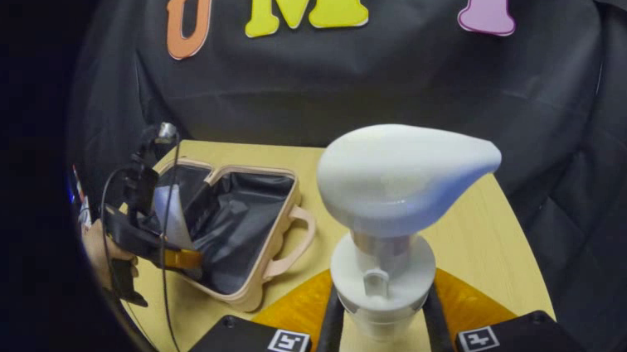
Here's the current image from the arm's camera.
Of the two, the white pump bottle at [389, 209] and the point at [410, 264], the farther is the point at [410, 264].
The real-world distance between the white pump bottle at [389, 209] and the point at [450, 348] is approximately 2 in.
As the crow flies, the point at [410, 264] to the point at [274, 315] is 2 in.
Straight-line distance, the point at [360, 219] to the point at [356, 55]: 28 in.
In the depth comparison of the point at [356, 55] and the point at [274, 315], the closer one is the point at [274, 315].
